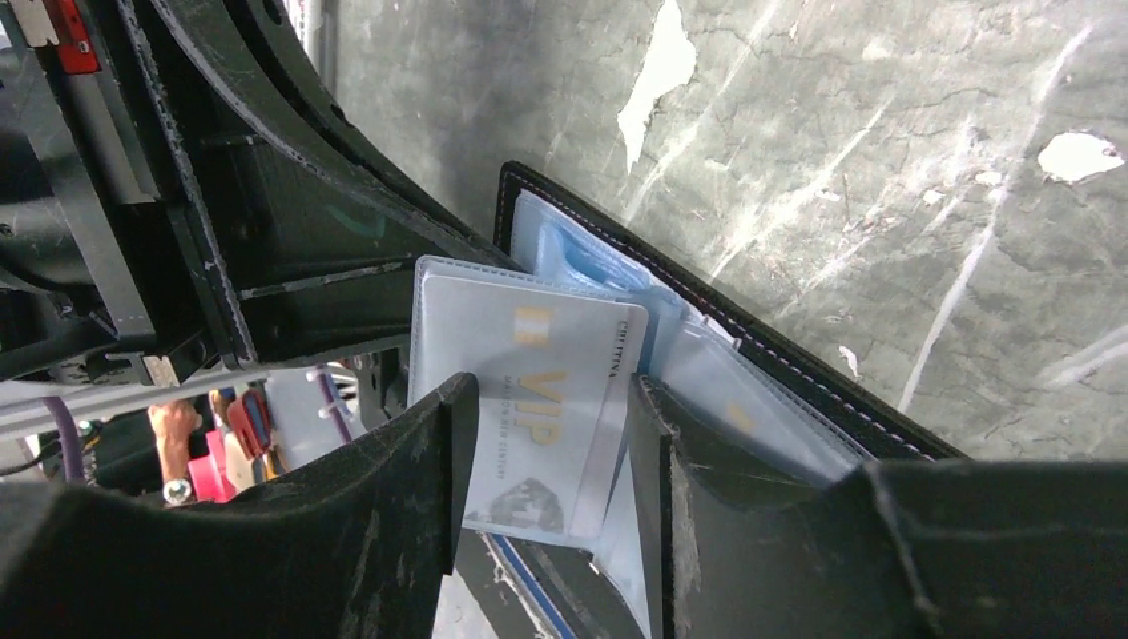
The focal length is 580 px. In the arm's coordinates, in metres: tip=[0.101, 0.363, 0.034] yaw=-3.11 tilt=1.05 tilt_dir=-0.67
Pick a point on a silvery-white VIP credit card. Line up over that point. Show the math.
Silvery-white VIP credit card: pixel (532, 358)
Going straight down, the gripper lands at: (564, 385)
Gap right in the picture ≈ -0.006 m
Gap up in the picture ≈ 0.007 m
Picture right, in the arm's axes = (cos(yaw), sin(yaw)) = (cos(-3.11), sin(-3.11)) = (-1.000, -0.032)
Picture up, in the arm's axes = (-sin(yaw), cos(yaw)) = (0.032, -1.000)
Move = gap right * picture right + gap up * picture up = -0.006 * (-1.000, -0.032) + 0.007 * (0.032, -1.000) = (0.006, -0.007) m
Goal = tip + move = (0.101, 0.363) + (0.006, -0.007) = (0.107, 0.356) m
Length of the move = sqrt(0.006^2 + (-0.007)^2) = 0.009 m
Lined up already (within 0.02 m)? 0.009 < 0.02, so yes
